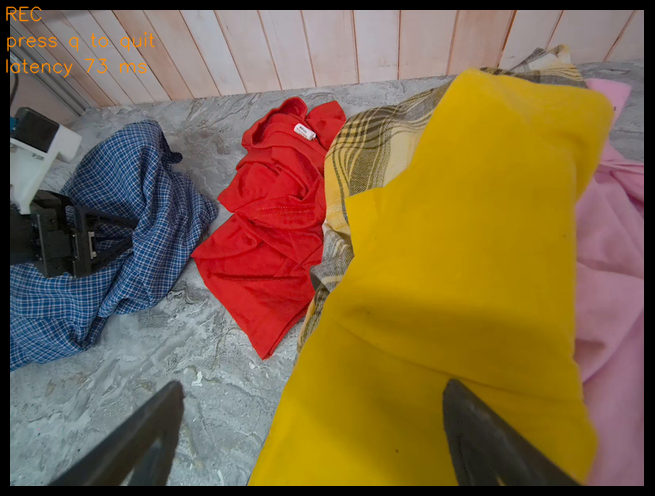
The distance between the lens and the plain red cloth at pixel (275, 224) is 29.2 centimetres.
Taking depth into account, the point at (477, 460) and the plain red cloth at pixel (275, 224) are 24.8 centimetres apart.
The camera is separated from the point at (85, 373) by 29.9 centimetres.
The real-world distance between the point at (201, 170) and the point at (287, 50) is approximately 23.4 centimetres.
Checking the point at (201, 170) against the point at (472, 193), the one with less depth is the point at (472, 193).
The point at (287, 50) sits 43.3 centimetres from the camera.
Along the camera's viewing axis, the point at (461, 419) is 8.6 centimetres out.
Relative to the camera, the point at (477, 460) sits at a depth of 8.2 centimetres.
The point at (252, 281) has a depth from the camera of 29.6 centimetres.
